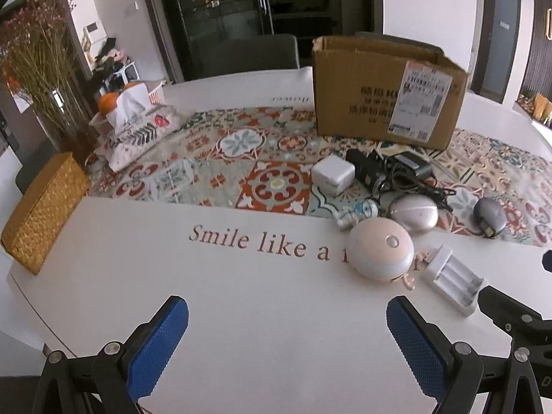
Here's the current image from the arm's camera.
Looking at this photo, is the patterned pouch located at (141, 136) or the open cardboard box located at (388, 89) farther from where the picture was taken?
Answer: patterned pouch
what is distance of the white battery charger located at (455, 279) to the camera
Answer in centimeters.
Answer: 21.3
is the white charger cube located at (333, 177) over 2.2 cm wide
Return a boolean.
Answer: true
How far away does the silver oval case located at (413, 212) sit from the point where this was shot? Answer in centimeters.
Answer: 24.1
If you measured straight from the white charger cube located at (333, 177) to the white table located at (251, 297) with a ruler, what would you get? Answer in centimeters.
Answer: 16.6
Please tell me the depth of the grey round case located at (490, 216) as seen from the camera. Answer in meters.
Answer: 0.226
